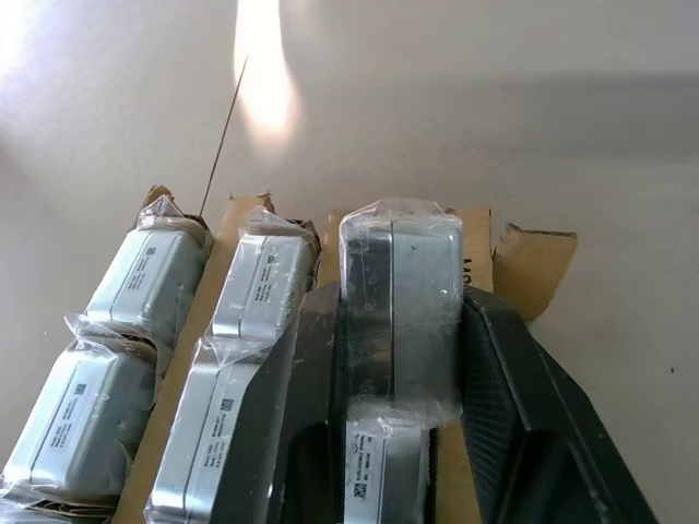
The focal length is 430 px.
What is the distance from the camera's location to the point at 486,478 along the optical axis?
7.3 cm

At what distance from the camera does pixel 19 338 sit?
7.72 inches

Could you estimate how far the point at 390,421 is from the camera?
0.087 meters

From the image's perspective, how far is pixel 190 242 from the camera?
165 mm

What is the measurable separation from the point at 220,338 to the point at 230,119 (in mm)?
185

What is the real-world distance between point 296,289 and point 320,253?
0.072 feet

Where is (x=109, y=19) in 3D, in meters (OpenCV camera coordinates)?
(-0.207, -0.213, 0.367)

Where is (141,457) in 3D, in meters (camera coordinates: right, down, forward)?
(-0.063, 0.058, 0.129)

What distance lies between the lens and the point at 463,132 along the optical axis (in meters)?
0.243

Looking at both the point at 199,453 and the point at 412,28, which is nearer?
the point at 199,453

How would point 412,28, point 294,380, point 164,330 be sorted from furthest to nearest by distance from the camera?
point 412,28, point 164,330, point 294,380

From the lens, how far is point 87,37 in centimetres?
35.2

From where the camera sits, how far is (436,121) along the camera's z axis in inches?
9.89

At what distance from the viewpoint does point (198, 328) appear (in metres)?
0.151

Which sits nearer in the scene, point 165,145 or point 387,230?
point 387,230

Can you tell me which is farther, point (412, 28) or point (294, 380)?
point (412, 28)

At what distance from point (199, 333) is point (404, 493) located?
87 millimetres

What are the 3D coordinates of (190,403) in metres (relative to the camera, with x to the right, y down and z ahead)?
(-0.046, 0.040, 0.125)

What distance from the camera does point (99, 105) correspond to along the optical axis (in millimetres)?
297

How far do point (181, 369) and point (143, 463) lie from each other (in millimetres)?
30

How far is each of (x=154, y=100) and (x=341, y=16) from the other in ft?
0.507

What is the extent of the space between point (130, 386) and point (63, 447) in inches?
0.89

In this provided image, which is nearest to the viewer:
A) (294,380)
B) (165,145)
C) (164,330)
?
(294,380)
